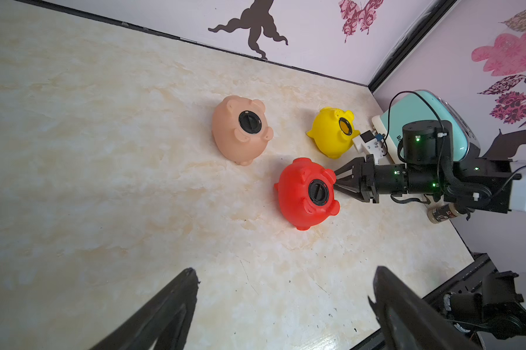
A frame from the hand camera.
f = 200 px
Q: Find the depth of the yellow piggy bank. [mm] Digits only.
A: 462
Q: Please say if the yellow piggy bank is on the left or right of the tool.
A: right
